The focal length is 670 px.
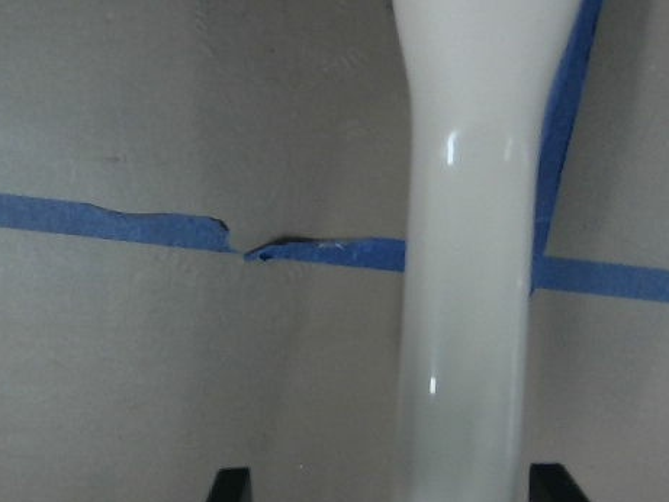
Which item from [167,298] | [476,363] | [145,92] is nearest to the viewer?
[476,363]

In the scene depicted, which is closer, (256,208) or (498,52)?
(498,52)

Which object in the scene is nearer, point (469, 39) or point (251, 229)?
point (469, 39)

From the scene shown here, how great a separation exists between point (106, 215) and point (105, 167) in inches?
0.54

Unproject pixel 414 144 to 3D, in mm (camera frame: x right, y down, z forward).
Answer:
(15, -21, 131)

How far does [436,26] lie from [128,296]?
0.122m

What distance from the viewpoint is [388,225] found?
187 millimetres

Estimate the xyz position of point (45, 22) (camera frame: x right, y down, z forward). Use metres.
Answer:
(-0.073, -0.058, 0.170)

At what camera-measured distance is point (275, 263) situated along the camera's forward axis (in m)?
0.192

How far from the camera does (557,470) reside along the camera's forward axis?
0.145 m

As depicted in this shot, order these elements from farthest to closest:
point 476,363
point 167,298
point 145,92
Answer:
point 167,298, point 145,92, point 476,363

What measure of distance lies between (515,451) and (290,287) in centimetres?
8.8

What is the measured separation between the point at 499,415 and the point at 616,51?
101 mm

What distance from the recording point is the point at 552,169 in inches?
7.06

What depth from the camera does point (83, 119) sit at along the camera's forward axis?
0.179 meters

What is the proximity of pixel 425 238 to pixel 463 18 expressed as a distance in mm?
39

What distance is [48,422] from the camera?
0.213 metres

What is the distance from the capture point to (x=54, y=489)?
223 millimetres

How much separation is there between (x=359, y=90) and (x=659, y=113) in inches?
3.06

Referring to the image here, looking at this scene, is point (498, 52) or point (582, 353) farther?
point (582, 353)

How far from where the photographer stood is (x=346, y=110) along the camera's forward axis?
17.6 cm

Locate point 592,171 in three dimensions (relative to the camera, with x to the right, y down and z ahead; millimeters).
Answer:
(69, -21, 179)

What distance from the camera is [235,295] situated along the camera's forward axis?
0.643 ft
